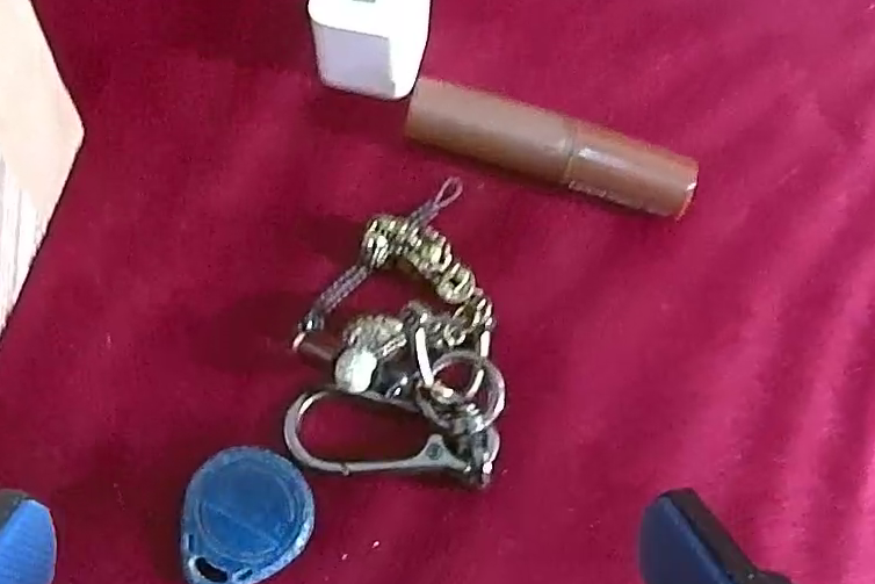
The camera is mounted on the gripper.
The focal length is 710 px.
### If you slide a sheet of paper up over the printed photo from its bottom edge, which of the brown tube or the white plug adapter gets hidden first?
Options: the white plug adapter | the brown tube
the brown tube

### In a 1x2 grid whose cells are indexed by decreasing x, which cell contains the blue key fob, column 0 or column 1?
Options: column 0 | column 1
column 1

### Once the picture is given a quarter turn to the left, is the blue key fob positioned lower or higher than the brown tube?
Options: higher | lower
lower

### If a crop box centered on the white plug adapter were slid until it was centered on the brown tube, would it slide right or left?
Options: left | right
right

